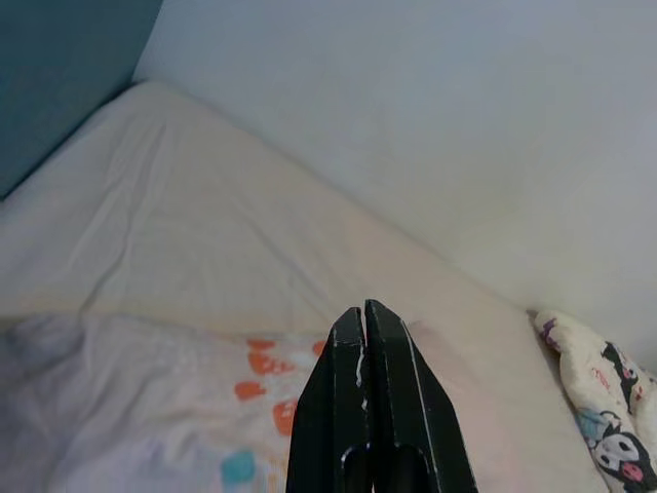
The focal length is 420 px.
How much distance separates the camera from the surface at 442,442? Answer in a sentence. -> The surface at 442,442 is at a depth of 7.0 cm.
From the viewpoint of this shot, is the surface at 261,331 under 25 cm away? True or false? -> false
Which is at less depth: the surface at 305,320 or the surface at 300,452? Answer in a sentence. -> Between the surface at 305,320 and the surface at 300,452, the lens is nearest to the surface at 300,452.
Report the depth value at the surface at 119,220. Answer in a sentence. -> The distance between the lens and the surface at 119,220 is 52.8 cm.
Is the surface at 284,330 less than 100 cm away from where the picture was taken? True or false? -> true
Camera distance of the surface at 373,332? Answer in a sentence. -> The camera depth at the surface at 373,332 is 9.5 cm.
